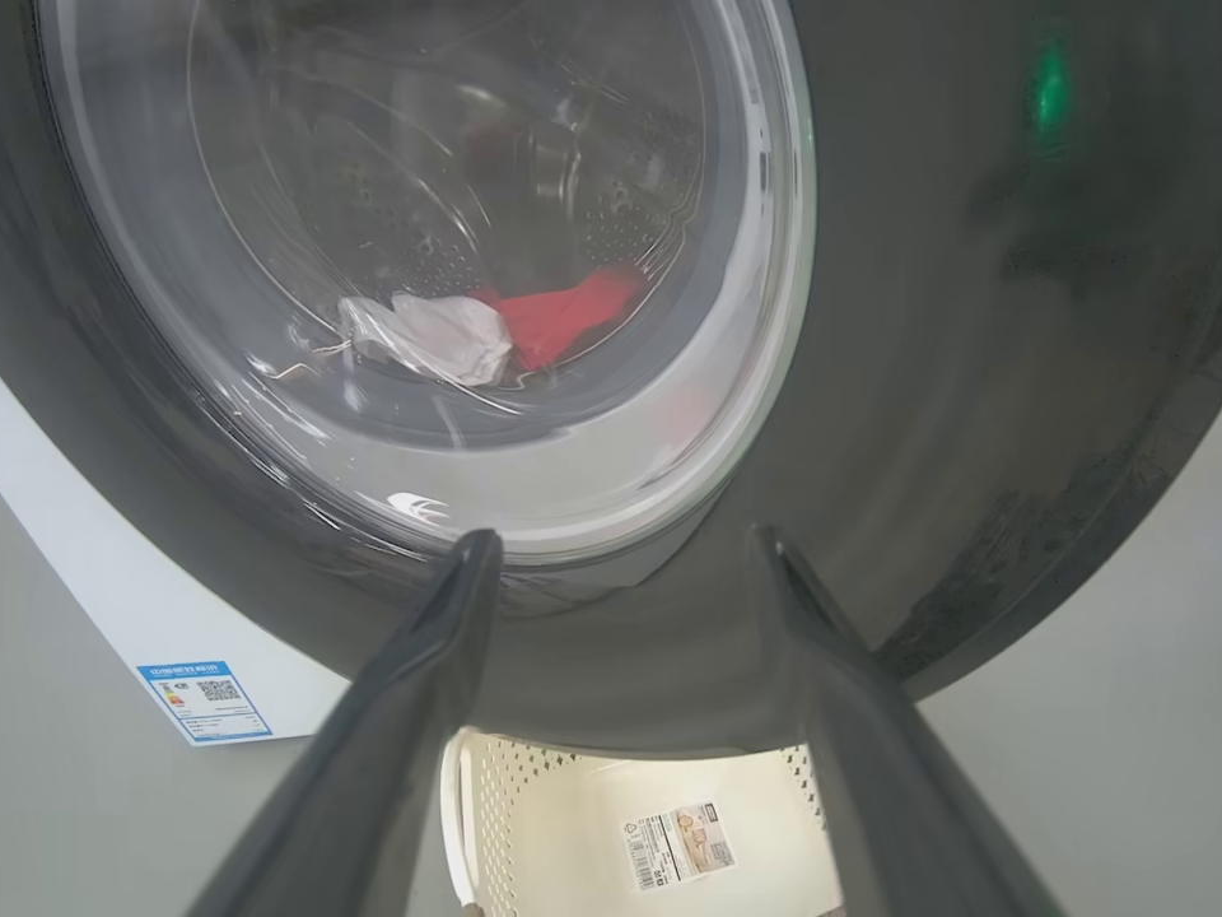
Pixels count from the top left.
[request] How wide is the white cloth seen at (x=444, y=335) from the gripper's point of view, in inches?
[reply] 2.1 in
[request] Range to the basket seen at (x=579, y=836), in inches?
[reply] 20.7 in
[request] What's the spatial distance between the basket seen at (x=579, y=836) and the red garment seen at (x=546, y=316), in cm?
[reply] 42.5 cm
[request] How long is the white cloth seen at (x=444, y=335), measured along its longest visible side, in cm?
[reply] 11.0 cm
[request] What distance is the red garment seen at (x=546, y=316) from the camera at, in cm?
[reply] 44.2 cm
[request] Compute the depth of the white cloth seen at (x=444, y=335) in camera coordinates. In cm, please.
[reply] 44.0 cm
